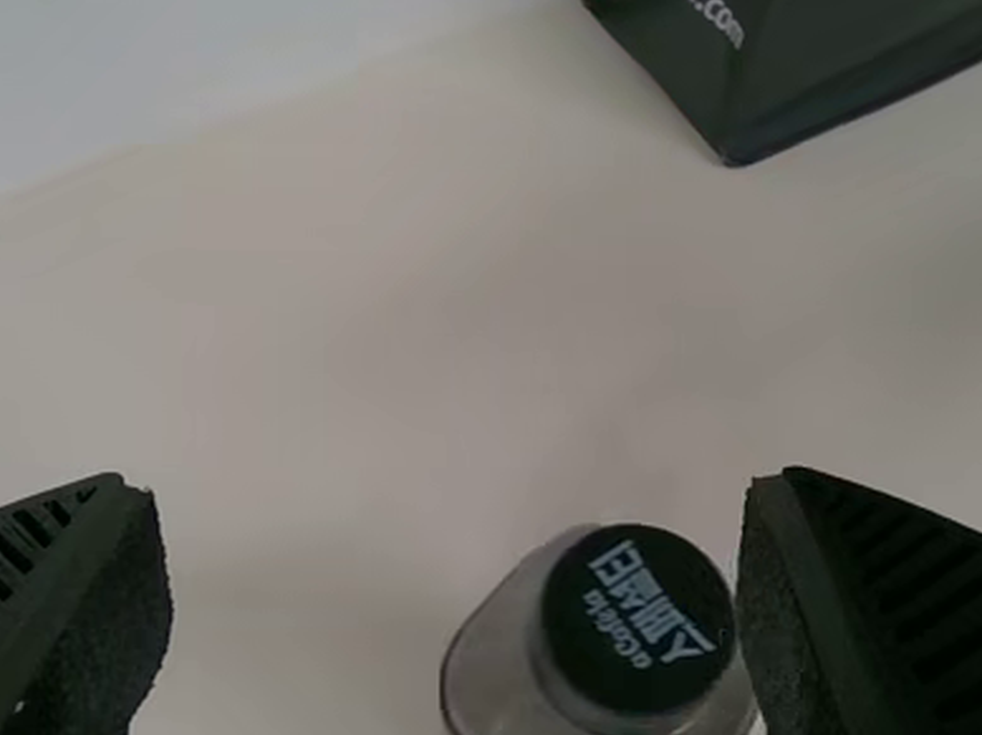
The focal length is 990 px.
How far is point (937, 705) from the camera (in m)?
0.081
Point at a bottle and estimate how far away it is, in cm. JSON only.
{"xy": [597, 685], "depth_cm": 18.0}
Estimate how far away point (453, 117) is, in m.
0.463
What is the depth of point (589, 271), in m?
0.427
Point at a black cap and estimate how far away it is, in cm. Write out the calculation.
Pixel: (634, 602)
Edge pixels: (638, 526), (638, 713)
Apparent size = 713 - 526 = 187 px
Physical size: about 3.6 cm
Distance = focal length * physical size / apparent size = 990 * 3.6 / 187 = 19.1 cm
